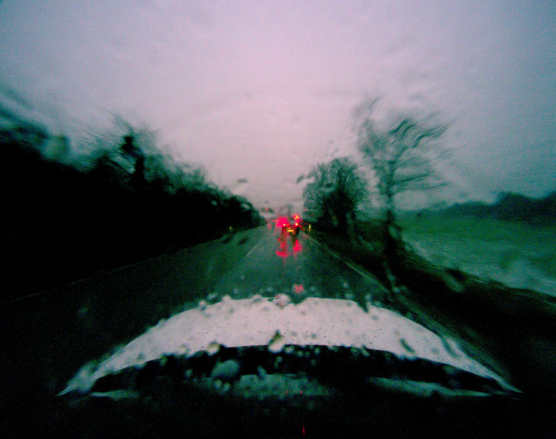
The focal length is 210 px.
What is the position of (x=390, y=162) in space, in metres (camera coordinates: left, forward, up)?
(-5.54, 10.60, 2.82)

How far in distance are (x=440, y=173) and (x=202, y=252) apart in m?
12.5

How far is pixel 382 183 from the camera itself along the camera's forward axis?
11.5m

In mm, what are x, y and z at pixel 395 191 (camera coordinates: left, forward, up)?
(-6113, 11215, 1433)

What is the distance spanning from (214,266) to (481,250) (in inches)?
1256

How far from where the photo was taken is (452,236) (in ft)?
133

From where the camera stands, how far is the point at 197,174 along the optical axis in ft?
80.0

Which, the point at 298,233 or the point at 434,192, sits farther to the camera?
the point at 298,233

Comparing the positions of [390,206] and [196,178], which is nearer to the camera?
[390,206]

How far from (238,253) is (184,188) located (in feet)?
47.9

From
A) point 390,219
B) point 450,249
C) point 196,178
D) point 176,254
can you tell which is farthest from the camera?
point 450,249

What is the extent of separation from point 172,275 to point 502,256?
29.0 metres

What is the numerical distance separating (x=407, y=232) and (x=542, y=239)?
1667 inches

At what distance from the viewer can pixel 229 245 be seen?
42.3 ft

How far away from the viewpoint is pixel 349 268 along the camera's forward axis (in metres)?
6.76

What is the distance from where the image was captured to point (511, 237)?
37794mm

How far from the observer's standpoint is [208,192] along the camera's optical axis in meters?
30.1

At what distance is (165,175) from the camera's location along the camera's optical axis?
57.1 ft

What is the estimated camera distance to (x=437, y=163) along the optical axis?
11.4 meters

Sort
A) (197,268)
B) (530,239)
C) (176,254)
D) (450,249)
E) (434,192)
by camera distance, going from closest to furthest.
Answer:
(197,268)
(434,192)
(176,254)
(450,249)
(530,239)

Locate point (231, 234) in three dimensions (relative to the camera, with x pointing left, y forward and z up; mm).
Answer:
(5368, 22063, -1728)

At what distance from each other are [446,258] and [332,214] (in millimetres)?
25201

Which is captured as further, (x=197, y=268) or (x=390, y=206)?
(x=390, y=206)
